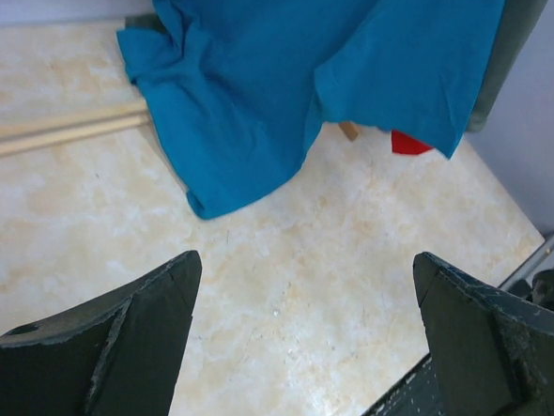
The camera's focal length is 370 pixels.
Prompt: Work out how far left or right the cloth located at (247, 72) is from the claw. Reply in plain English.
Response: It comes to 8.6 centimeters left.

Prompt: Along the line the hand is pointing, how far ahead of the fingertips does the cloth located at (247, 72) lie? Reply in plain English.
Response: Looks like 40.2 centimeters.

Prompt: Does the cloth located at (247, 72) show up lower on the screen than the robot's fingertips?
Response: No.

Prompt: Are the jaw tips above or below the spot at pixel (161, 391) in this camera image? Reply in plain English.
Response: The jaw tips appear above the spot at pixel (161, 391) in the camera image.

